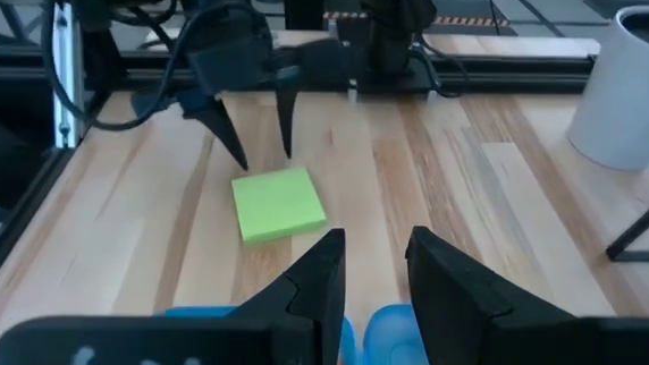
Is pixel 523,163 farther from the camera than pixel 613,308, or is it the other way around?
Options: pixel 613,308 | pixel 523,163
pixel 523,163
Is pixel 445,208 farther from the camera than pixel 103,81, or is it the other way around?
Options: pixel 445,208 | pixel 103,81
pixel 103,81
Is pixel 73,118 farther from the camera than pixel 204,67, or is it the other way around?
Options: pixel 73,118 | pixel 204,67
pixel 73,118
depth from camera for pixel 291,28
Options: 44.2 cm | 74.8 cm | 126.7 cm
74.8 cm
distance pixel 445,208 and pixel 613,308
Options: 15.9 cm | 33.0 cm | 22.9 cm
15.9 cm
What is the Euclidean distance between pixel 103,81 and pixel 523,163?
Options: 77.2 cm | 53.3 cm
53.3 cm
